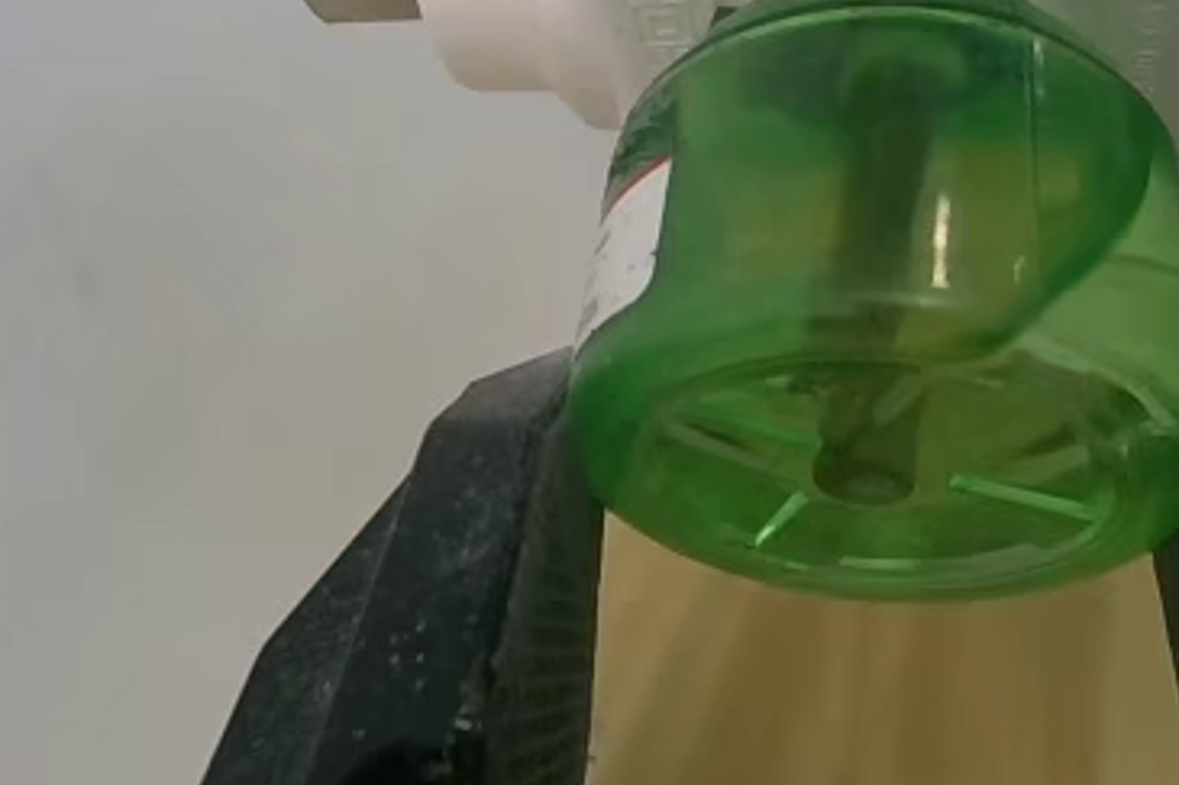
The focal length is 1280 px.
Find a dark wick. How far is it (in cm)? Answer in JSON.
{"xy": [883, 334], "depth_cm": 6.9}
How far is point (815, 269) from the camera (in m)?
0.071
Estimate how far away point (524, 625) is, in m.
0.067
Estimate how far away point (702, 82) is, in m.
0.081
